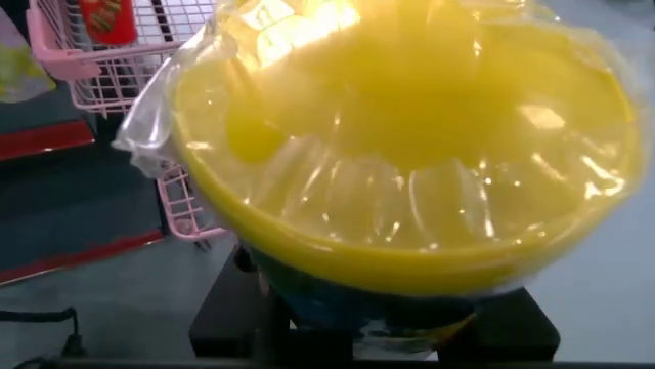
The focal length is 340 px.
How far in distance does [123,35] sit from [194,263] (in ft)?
2.140

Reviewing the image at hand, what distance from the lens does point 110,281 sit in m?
0.910

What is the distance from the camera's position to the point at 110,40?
48.5 centimetres

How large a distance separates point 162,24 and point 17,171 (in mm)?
635

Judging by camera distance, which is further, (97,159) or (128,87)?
(97,159)

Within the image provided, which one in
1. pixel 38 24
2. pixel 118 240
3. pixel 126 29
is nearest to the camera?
pixel 38 24

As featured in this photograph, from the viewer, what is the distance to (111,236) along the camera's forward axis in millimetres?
854

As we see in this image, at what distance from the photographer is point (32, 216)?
2.765 ft

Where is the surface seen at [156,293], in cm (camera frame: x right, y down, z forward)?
(-46.3, 29.7, 91.7)

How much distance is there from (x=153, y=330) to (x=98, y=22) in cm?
74.9

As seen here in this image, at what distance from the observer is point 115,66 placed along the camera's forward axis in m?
0.358

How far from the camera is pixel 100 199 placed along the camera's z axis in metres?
0.883

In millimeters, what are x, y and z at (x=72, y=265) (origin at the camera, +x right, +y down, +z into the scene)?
(-684, 218, 906)

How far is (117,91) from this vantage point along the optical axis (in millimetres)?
393

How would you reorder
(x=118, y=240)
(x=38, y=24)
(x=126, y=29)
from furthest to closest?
(x=118, y=240)
(x=126, y=29)
(x=38, y=24)

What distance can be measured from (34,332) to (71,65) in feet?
2.632

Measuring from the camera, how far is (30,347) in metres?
0.802

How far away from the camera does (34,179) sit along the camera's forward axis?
877 mm

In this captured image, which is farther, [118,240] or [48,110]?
[118,240]

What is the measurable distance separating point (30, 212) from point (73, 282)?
20.9 centimetres

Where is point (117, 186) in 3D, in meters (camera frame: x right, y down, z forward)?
(-0.562, 0.003, 0.904)

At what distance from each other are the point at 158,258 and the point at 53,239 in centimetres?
24.4
